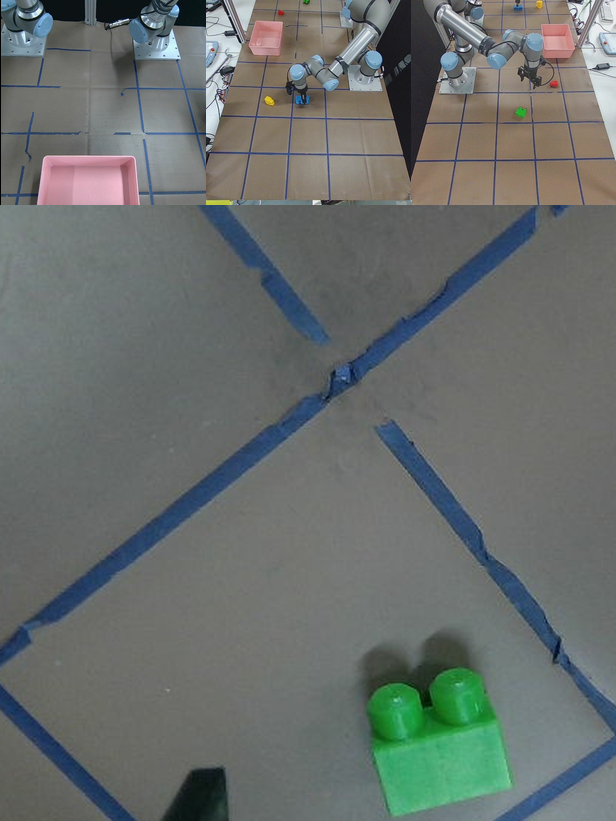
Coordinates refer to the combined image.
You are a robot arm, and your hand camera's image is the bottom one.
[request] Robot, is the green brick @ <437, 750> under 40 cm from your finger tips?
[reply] Yes.
